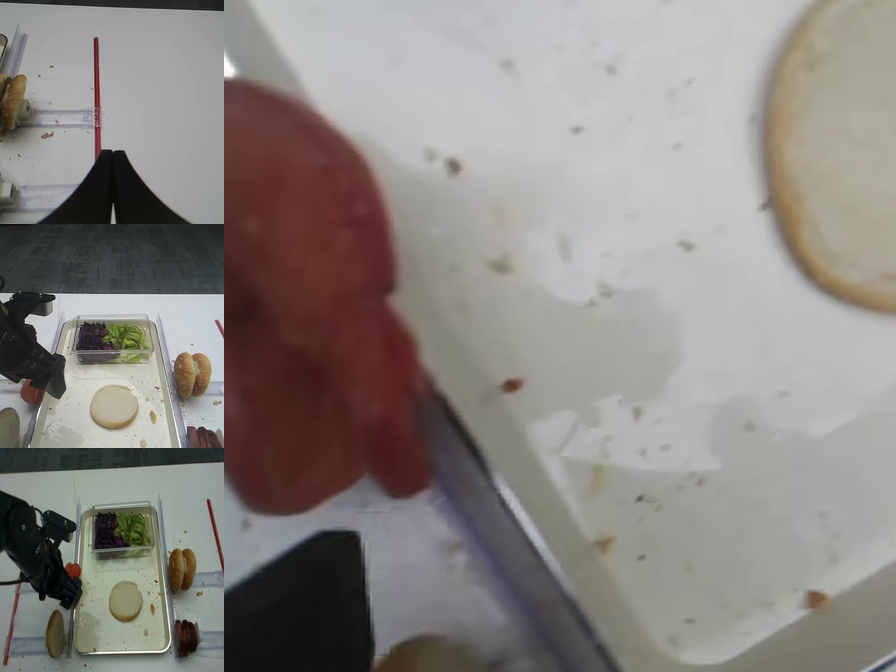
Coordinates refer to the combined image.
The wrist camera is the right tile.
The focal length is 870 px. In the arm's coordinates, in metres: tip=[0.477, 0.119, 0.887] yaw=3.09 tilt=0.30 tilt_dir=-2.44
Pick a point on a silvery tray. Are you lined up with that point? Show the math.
Silvery tray: pixel (693, 589)
Spot straight below the gripper: (585, 425)
Error right in the image ~ 0.029 m
Error up in the image ~ -0.049 m
Image right, in the arm's axes = (cos(yaw), sin(yaw)) = (cos(3.09), sin(3.09)) = (-0.999, 0.052)
Image up, in the arm's axes = (-sin(yaw), cos(yaw)) = (-0.052, -0.999)
Move = error right * image right + error up * image up = 0.029 * (-0.999, 0.052) + (-0.049) * (-0.052, -0.999) = (-0.026, 0.050) m
New position = tip + move = (0.477, 0.119) + (-0.026, 0.050) = (0.451, 0.169) m
Length of the move = sqrt((-0.026)**2 + 0.050**2) = 0.056 m
Lined up (within 0.02 m)? 0.056 >= 0.02, so no
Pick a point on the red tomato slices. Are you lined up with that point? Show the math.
Red tomato slices: pixel (257, 301)
Spot straight below the gripper: (585, 425)
Error right in the image ~ -0.066 m
Error up in the image ~ 0.036 m
Image right, in the arm's axes = (cos(yaw), sin(yaw)) = (cos(3.09), sin(3.09)) = (-0.999, 0.052)
Image up, in the arm's axes = (-sin(yaw), cos(yaw)) = (-0.052, -0.999)
Move = error right * image right + error up * image up = -0.066 * (-0.999, 0.052) + 0.036 * (-0.052, -0.999) = (0.064, -0.039) m
New position = tip + move = (0.477, 0.119) + (0.064, -0.039) = (0.541, 0.080) m
Length of the move = sqrt(0.064**2 + (-0.039)**2) = 0.075 m
Lined up (within 0.02 m)? 0.075 >= 0.02, so no
